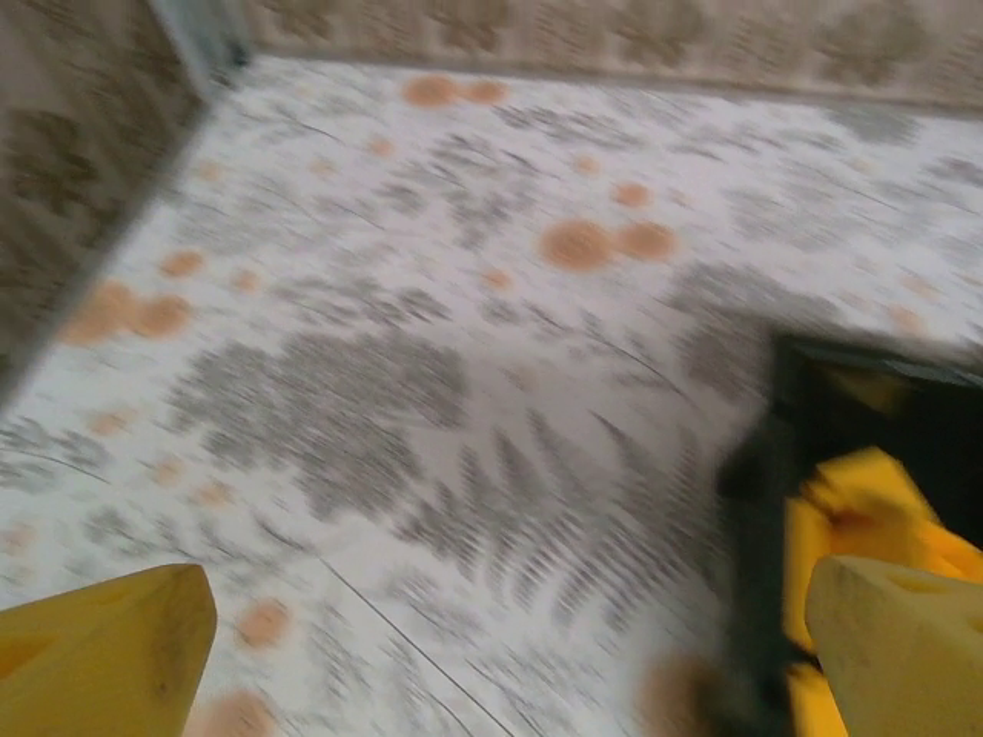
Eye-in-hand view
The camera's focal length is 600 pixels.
the black bin @ (770, 505) horizontal offset from tool tip: 0.084m right
remaining stroke from the fingertips to the black bin @ (770, 505): 0.081m
